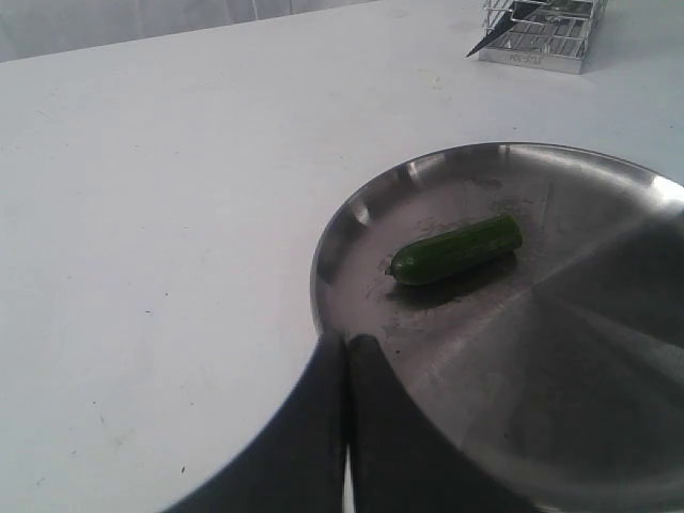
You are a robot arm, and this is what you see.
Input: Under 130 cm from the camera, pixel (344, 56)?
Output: Yes.
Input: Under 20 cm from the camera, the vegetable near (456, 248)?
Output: No.
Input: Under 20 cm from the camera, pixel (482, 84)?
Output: No.
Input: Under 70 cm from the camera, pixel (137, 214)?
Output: Yes.
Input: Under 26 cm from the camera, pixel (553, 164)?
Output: No.
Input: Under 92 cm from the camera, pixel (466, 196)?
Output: Yes.
